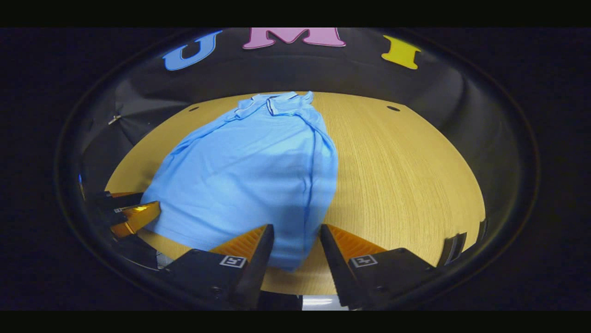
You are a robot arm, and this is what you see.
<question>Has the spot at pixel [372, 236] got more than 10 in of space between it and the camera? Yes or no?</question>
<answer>No</answer>
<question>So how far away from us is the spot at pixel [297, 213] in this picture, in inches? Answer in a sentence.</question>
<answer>In camera coordinates, the spot at pixel [297, 213] has a depth of 6.6 in.</answer>
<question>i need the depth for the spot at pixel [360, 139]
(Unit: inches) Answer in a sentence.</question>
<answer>Measured from the camera, the spot at pixel [360, 139] is 11.4 in away.</answer>
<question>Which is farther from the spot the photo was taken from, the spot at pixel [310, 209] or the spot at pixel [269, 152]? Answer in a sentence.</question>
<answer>Of the spot at pixel [310, 209] and the spot at pixel [269, 152], the camera is farther from the spot at pixel [269, 152].</answer>
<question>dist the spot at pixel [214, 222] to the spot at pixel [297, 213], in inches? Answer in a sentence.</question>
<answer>The vector from the spot at pixel [214, 222] to the spot at pixel [297, 213] has a length of 4.3 in.</answer>
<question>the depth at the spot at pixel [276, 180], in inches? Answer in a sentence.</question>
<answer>The spot at pixel [276, 180] has a depth from the camera of 8.2 in.</answer>
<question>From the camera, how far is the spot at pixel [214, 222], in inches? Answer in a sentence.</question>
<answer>The spot at pixel [214, 222] sits 6.2 in from the camera.</answer>
